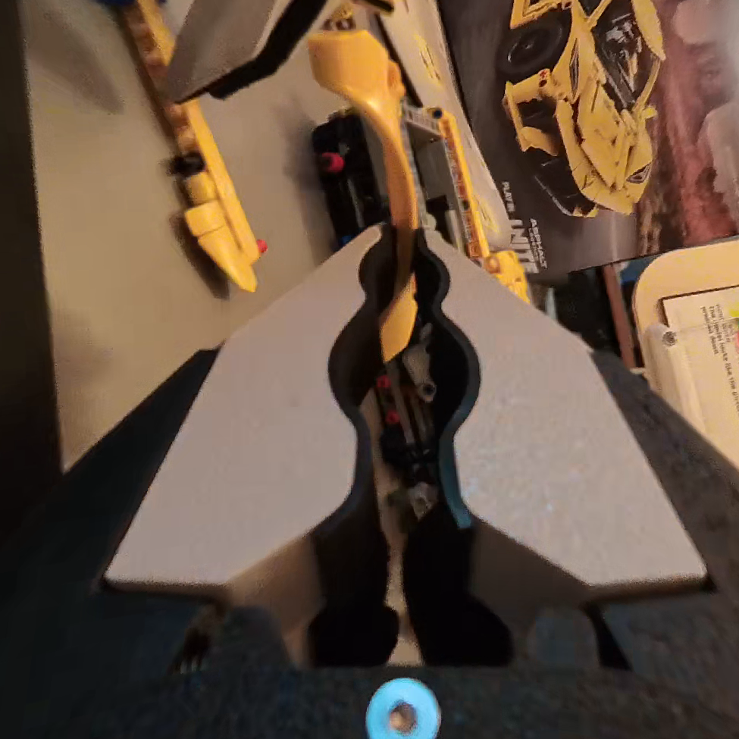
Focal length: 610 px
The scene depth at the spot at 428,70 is eighteen inches.
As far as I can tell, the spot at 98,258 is six inches from the camera.
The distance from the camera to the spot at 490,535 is three inches.
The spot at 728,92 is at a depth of nineteen inches.
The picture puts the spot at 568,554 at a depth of three inches.
